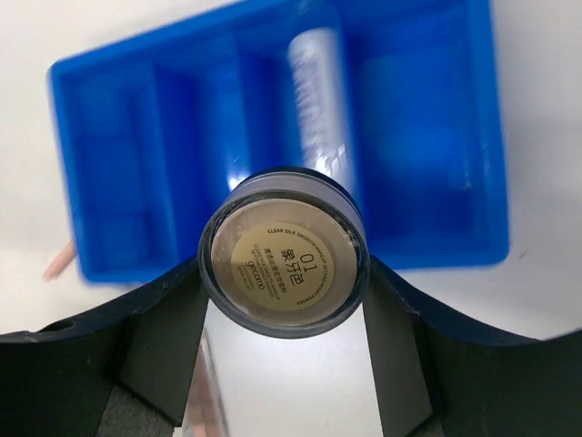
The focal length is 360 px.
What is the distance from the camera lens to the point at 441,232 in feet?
0.96

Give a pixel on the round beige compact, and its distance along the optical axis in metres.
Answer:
[284, 264], 0.122 metres

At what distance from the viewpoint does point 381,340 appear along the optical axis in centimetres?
10.9

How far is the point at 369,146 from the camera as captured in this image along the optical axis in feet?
1.00

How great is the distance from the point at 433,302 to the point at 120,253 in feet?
1.09

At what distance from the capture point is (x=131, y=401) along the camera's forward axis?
0.08 metres

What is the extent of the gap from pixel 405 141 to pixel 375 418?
0.26m

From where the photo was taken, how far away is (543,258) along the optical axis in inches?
10.89

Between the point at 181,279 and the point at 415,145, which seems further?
the point at 415,145

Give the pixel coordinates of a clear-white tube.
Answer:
(318, 100)

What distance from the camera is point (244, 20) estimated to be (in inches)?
10.11

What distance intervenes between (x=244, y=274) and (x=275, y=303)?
16 mm

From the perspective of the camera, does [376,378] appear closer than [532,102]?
Yes

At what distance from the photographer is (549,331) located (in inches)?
11.04

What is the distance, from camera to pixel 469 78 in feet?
0.74

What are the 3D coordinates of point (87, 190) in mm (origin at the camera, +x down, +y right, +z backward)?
(-23, -195, -326)

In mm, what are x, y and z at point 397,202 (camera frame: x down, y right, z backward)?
(-11, 84, -302)

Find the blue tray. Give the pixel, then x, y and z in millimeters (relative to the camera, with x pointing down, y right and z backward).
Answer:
(436,165), at (-41, 113, -291)

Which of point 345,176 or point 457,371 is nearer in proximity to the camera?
point 457,371

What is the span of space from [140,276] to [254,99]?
0.576 feet
